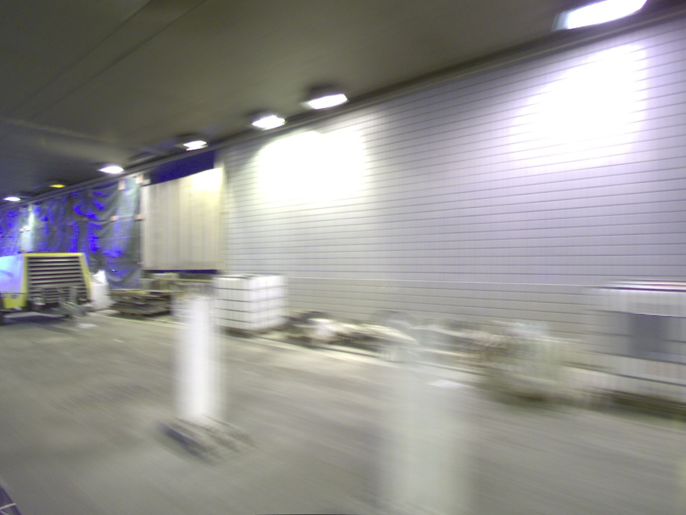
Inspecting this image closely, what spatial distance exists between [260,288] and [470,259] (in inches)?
155

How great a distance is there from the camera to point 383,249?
7.80 m

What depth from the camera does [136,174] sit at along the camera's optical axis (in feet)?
42.5

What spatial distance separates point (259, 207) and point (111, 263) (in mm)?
7064

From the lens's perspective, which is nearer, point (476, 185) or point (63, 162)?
point (476, 185)

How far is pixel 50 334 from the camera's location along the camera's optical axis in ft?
27.7

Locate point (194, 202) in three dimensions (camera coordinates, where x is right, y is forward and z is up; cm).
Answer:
(-396, 1112, 142)

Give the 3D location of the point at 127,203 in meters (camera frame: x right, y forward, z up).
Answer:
(-6.94, 13.29, 1.69)

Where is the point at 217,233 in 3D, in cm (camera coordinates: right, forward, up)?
(-316, 1056, 59)

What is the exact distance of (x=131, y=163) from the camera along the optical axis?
510 inches

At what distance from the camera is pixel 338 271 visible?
8381mm

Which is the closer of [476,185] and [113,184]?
[476,185]

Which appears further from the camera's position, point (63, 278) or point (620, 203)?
point (63, 278)

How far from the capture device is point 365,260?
315 inches

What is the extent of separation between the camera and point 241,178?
10107 mm

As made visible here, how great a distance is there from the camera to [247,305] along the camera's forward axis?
26.6 feet

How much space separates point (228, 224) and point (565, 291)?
740 cm

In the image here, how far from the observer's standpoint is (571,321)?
5903mm

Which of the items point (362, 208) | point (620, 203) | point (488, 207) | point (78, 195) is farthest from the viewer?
point (78, 195)

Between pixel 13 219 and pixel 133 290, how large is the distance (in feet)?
44.6

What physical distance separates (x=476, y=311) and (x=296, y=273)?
3841 mm

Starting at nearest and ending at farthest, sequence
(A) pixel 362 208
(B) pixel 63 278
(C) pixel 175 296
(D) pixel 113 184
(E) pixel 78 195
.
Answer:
(A) pixel 362 208
(B) pixel 63 278
(C) pixel 175 296
(D) pixel 113 184
(E) pixel 78 195

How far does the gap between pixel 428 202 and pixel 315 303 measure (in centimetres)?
298
